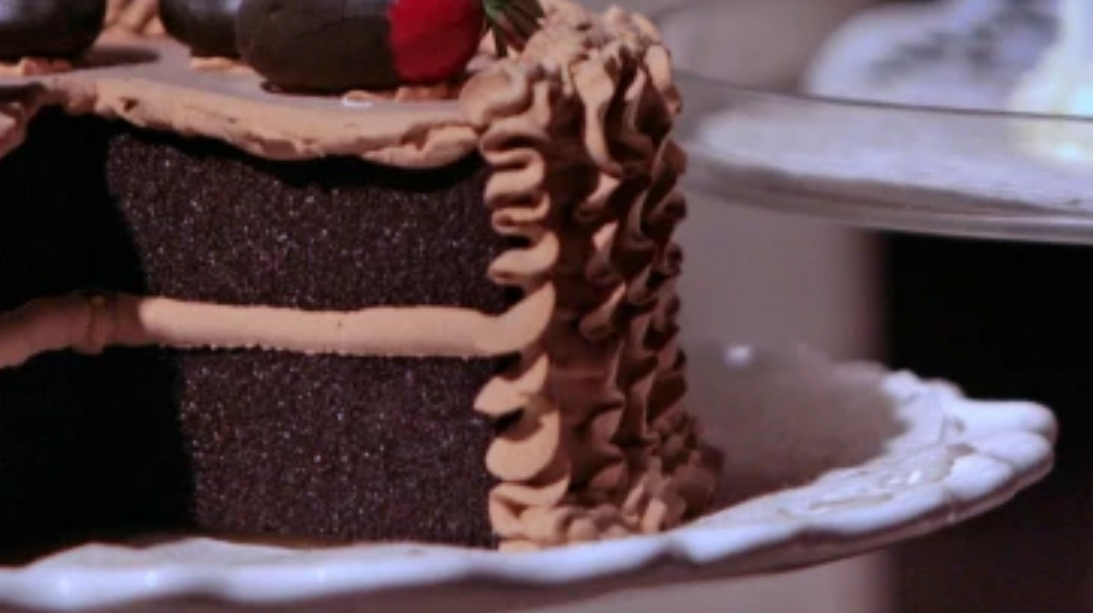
How long is the vertical frosting ridge seen at (593, 282), as best you can tell?
About 8.3 centimeters, I think.
Depth estimate for the vertical frosting ridge seen at (593, 282), please.
It's about 76.6 centimeters away.
